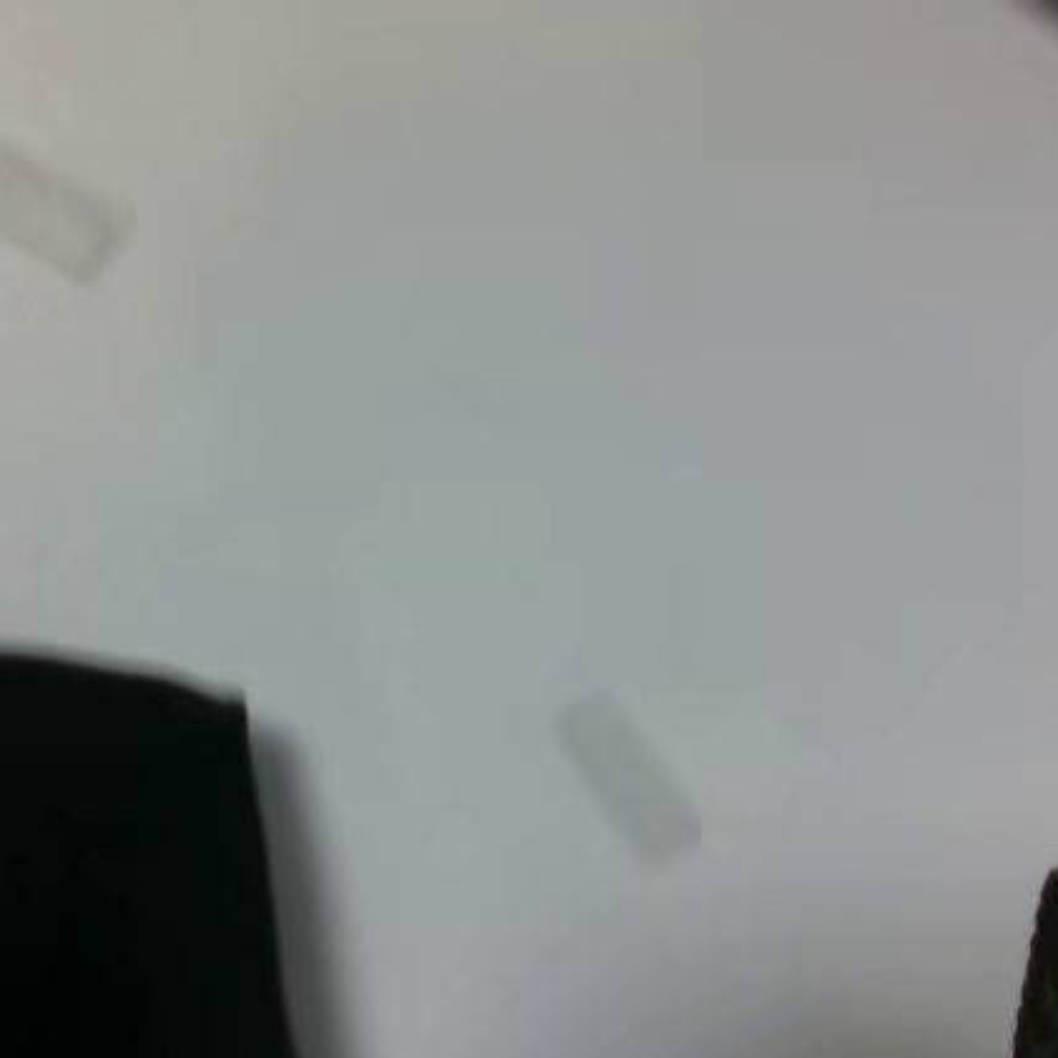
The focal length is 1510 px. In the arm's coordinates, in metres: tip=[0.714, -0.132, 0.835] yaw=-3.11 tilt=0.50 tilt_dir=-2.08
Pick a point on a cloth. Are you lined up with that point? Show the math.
Cloth: pixel (31, 830)
Spot straight below the gripper: (261, 883)
Error right in the picture ~ -0.028 m
Error up in the picture ~ 0.008 m
Picture right, in the arm's axes = (cos(yaw), sin(yaw)) = (cos(-3.11), sin(-3.11)) = (-1.000, -0.032)
Picture up, in the arm's axes = (-sin(yaw), cos(yaw)) = (0.032, -1.000)
Move = error right * picture right + error up * picture up = -0.028 * (-1.000, -0.032) + 0.008 * (0.032, -1.000) = (0.028, -0.007) m
Goal = tip + move = (0.714, -0.132) + (0.028, -0.007) = (0.742, -0.139) m
Distance to move = sqrt(0.028**2 + (-0.007)**2) = 0.029 m
Lined up (within 0.02 m)? 0.029 >= 0.02, so no
